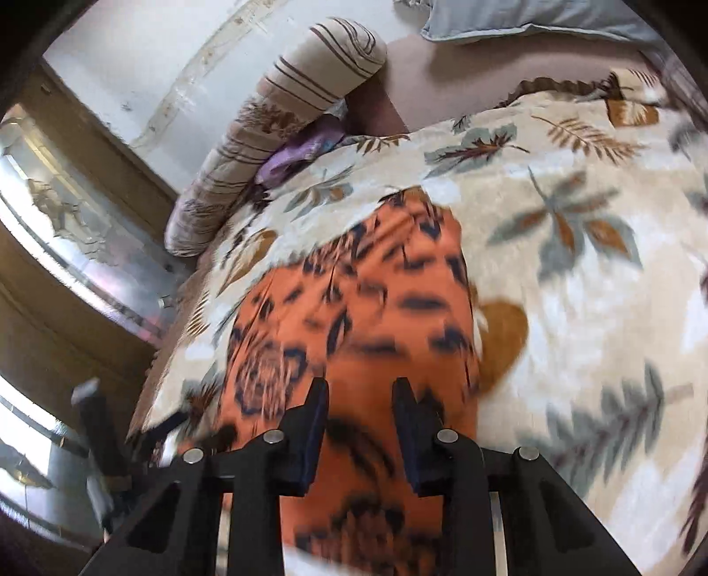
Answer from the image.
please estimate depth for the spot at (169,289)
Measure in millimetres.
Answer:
873 mm
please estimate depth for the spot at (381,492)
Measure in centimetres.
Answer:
9.9 cm
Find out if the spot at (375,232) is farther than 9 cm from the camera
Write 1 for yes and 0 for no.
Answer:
1
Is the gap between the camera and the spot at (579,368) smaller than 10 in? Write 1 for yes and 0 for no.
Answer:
1
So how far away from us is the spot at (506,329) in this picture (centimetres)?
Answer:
17.9 cm
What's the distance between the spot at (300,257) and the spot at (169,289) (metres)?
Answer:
0.829 m
